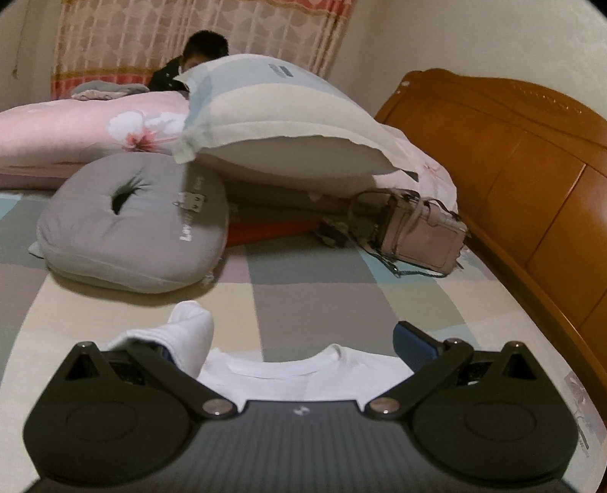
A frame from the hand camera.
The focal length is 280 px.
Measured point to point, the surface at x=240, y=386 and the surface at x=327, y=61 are 230.9 centimetres apart.
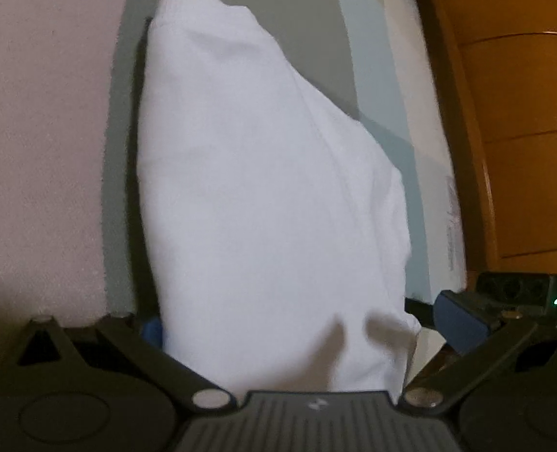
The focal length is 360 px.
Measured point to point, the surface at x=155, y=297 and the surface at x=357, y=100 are 26.2 centimetres apart.
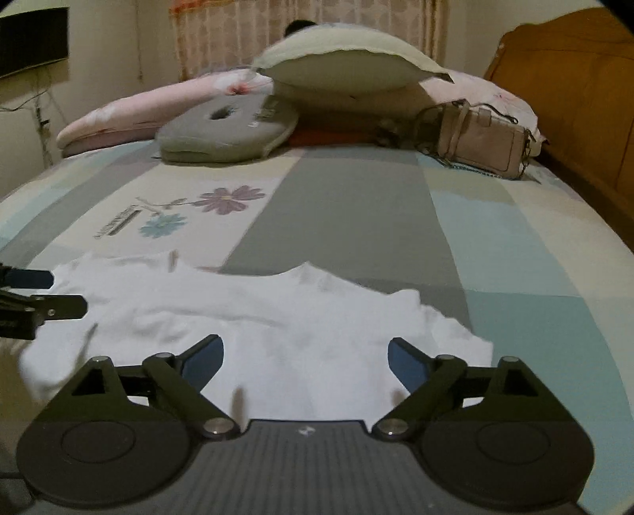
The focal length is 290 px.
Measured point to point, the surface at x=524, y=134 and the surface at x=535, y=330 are 52.1 centimetres apart.
